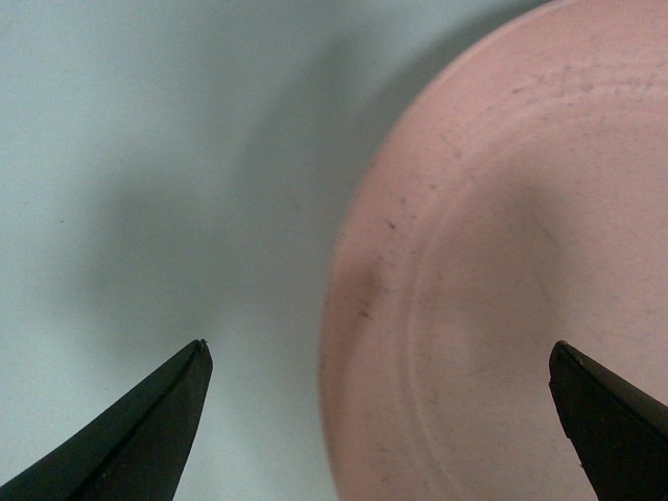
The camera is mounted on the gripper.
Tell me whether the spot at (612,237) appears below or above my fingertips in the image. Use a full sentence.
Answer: In the image, the spot at (612,237) is above the fingertips.
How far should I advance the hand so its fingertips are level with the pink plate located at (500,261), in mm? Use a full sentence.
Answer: The pink plate located at (500,261) lies ahead of the gripper tips, along the gripper axis, by 45 millimetres.
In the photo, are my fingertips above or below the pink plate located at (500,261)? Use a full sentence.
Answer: In the photo, the fingertips are below the pink plate located at (500,261).
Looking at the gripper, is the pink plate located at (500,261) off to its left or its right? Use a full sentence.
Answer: For alignment with the pink plate located at (500,261), the direction of travel is right.
